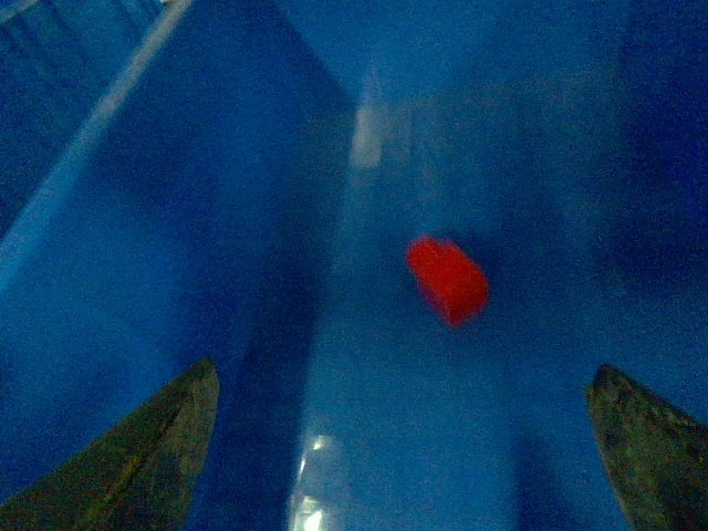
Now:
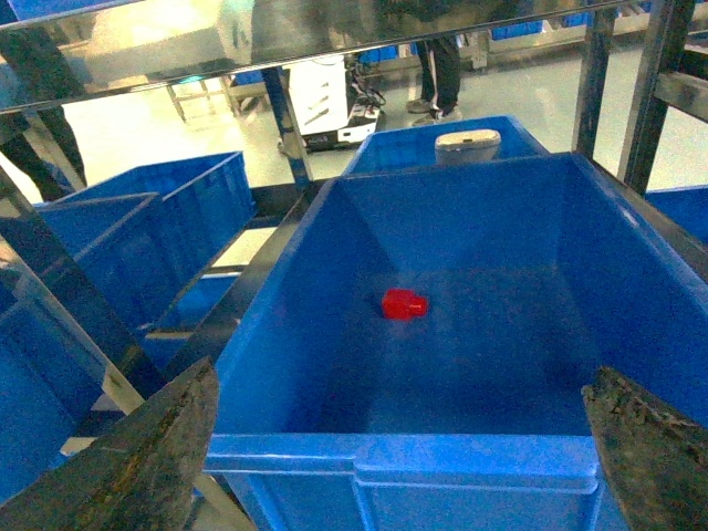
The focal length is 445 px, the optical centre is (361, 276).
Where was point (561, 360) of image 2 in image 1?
[607, 222]
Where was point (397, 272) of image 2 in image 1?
[357, 107]
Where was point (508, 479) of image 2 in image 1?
out of view
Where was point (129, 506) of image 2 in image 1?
on the gripper
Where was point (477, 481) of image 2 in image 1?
out of view
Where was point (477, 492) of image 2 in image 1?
out of view
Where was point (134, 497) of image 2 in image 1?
on the gripper
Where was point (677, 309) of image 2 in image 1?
out of view
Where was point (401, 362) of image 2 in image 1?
[361, 248]
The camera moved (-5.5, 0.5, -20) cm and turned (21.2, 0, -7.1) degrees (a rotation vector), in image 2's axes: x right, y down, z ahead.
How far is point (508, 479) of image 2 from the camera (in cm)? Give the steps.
Match in image 1: out of view, so can't triangulate
Depth ≈ 21.6 cm
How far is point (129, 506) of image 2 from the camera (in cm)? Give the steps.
Match in image 1: it moves with the camera, so can't triangulate
Depth ≈ 6.8 cm
